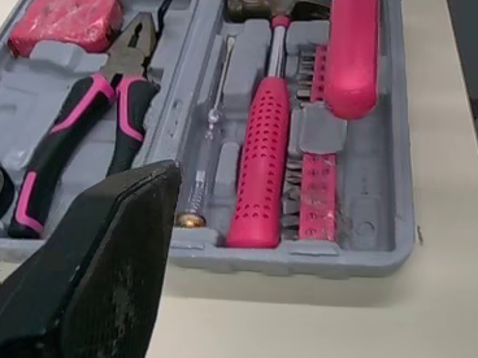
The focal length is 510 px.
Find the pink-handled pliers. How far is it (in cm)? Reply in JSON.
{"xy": [94, 119], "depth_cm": 28.2}
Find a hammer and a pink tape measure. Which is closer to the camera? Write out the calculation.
Hammer: pixel (261, 158), depth ≈ 25.1 cm
Pink tape measure: pixel (64, 14), depth ≈ 32.4 cm
Comparison: 25.1 < 32.4
Closer to the camera: hammer
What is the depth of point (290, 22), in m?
0.32
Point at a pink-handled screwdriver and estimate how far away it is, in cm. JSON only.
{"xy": [353, 30], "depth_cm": 17.3}
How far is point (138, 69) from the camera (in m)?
0.30
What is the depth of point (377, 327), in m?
0.21
